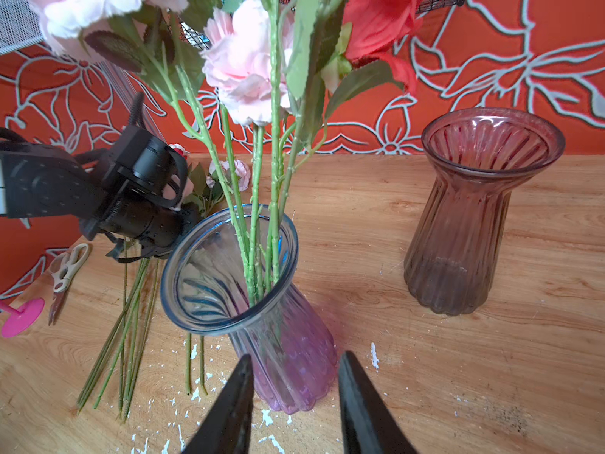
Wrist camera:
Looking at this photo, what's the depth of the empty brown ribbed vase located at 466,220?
24.2 cm
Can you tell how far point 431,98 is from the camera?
51.6 cm
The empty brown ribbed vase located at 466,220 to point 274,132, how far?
19.8 cm
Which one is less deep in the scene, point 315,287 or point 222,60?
point 222,60
